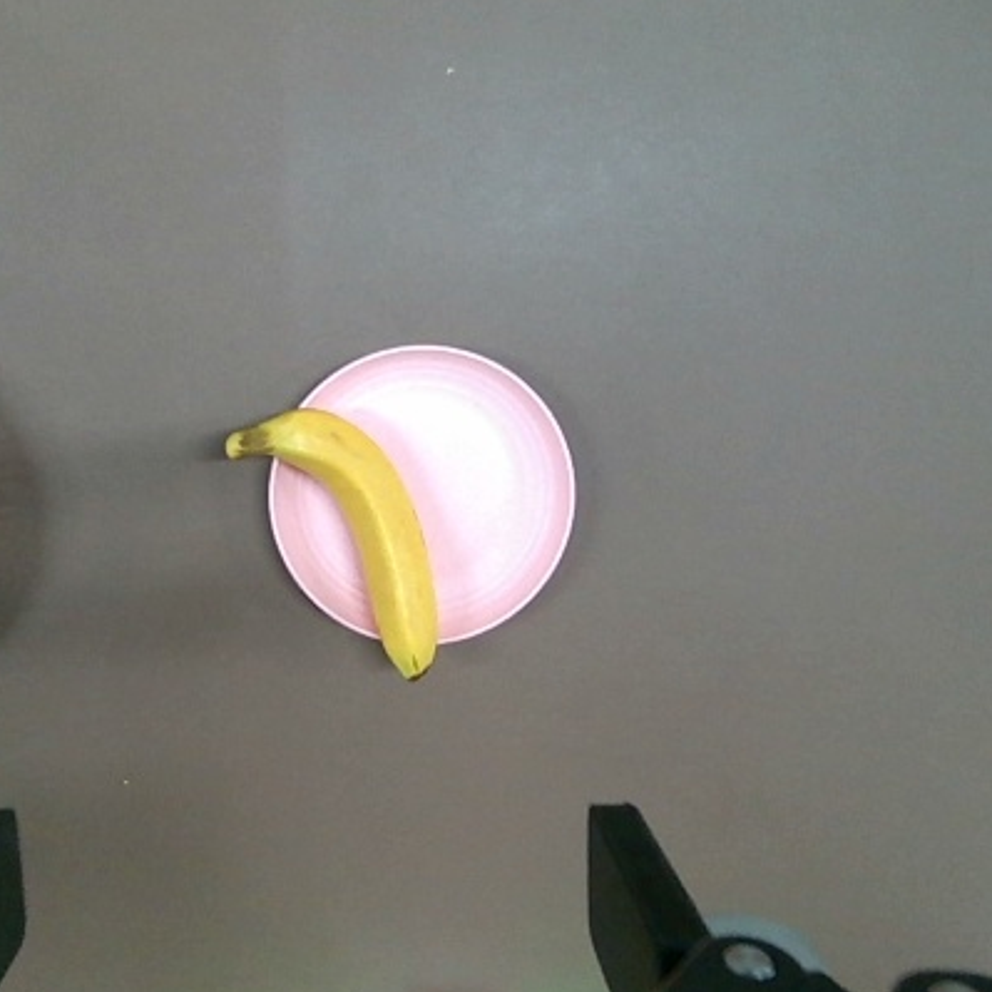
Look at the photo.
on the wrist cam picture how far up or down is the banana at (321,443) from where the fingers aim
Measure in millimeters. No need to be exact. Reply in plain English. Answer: Shift 28 mm up to line up.
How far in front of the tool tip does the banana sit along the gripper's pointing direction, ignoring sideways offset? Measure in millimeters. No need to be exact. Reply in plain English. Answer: Estimated 439 mm.
